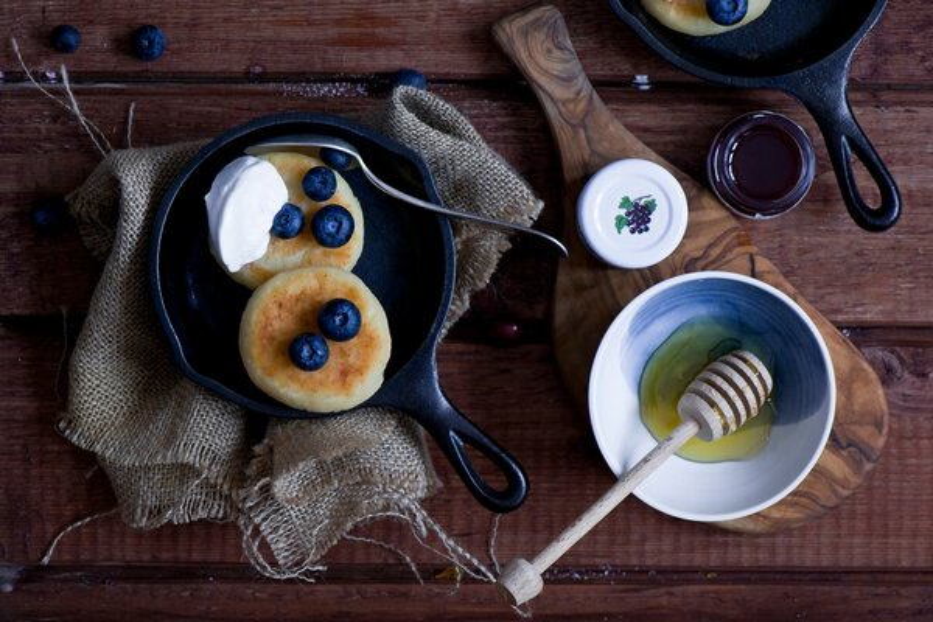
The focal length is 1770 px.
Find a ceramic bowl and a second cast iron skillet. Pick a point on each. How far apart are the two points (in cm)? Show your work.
Ceramic bowl: pixel (789, 394), depth ≈ 87.5 cm
Second cast iron skillet: pixel (383, 266), depth ≈ 87.0 cm
Gap across the image ≈ 20.9 cm
Depth gap = 87.5 - 87.0 = 0.5 cm
Total distance = sqrt(gap across the image^2 + depth gap^2) = sqrt(20.9^2 + 0.5^2) = 20.9 cm
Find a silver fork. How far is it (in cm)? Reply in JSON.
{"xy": [386, 187], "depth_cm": 84.1}
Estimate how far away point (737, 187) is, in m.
0.877
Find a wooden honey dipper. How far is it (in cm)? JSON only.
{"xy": [697, 415], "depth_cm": 84.4}
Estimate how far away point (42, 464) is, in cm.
89.6
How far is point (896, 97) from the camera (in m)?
0.893
